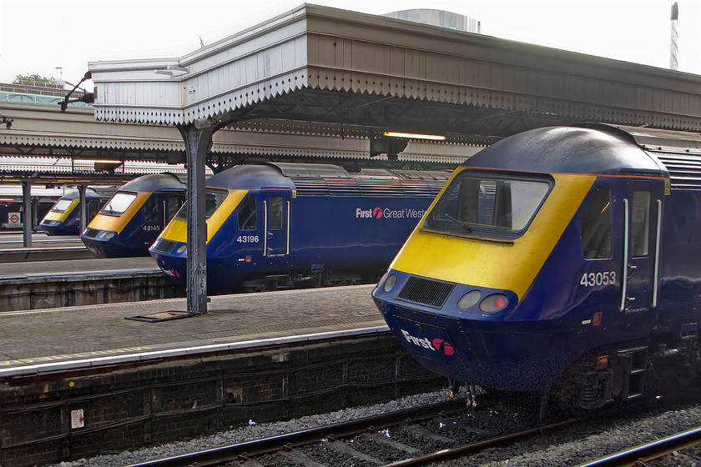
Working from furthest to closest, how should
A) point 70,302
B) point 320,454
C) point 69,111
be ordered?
point 69,111 > point 70,302 > point 320,454

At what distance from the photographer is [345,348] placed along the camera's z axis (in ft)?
30.8

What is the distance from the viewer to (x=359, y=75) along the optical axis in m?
8.21

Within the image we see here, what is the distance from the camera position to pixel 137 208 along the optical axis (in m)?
19.8

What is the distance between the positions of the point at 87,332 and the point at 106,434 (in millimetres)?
2647

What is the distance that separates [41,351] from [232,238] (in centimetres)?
620

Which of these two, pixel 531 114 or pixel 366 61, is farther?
pixel 531 114

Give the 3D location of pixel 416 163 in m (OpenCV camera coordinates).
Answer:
(2.00, -2.13, 20.14)

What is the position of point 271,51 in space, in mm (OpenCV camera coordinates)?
(-1018, -2354, 8523)

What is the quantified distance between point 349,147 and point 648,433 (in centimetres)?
1312

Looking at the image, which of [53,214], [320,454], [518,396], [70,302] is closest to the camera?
[320,454]

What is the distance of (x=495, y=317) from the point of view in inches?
258

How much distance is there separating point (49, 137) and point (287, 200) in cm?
847

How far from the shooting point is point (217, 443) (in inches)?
311

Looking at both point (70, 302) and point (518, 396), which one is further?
point (70, 302)

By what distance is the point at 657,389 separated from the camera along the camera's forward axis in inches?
342

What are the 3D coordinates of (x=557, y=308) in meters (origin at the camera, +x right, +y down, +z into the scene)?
(2.12, 0.77, 6.77)

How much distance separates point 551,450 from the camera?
7.20 m

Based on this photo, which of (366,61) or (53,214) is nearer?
(366,61)

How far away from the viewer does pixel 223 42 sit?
9.91m

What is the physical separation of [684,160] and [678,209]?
838 millimetres

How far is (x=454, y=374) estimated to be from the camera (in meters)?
7.41

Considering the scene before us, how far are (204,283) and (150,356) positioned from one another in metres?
3.81
